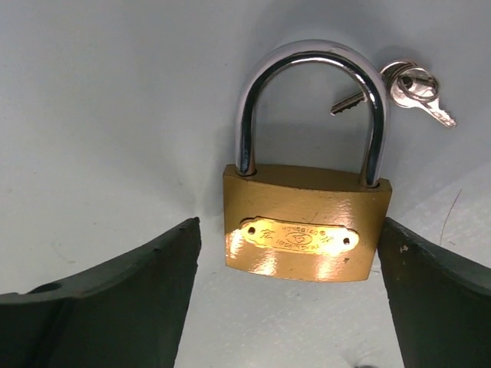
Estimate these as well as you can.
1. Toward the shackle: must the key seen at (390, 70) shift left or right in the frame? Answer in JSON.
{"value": "left"}
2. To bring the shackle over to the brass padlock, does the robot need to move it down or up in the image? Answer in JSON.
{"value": "down"}
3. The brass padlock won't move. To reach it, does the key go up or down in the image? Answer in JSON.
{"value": "down"}
